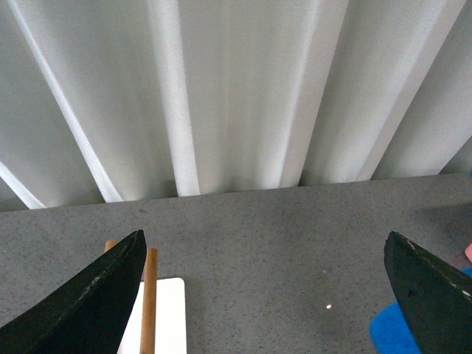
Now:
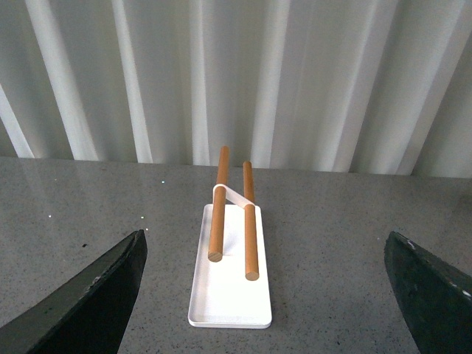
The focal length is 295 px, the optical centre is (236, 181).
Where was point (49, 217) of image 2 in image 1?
out of view
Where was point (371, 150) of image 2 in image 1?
[325, 158]
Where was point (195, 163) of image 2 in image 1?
[105, 197]
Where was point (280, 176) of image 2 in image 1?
[214, 208]
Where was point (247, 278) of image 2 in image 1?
out of view
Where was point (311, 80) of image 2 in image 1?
[238, 91]
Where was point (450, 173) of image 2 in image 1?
[416, 173]
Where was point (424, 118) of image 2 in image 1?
[390, 127]
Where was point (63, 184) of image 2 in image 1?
out of view
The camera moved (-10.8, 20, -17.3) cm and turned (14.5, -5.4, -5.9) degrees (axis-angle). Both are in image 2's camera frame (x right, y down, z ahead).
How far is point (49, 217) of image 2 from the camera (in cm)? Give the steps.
Same point in image 1: out of view, so can't triangulate
Depth by eye ~ 53.7 cm
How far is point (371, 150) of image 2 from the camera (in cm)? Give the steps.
Same point in image 1: (325, 158)
Lens distortion: small
Corrected for the turn = (325, 158) rotated by (-14.5, 5.4, 5.9) degrees = (356, 245)
Parallax in y = 245 - 150 = 95 px
Pixels from centre = 245 - 181 = 64 px
Depth = (focal length * move down - pixels from centre * move ahead) / parallax = (295 * 20 - 64 * (-17.3)) / 95 = (5900 - (-1107.2)) / 95 = 7007.2 / 95 = 73.8 cm
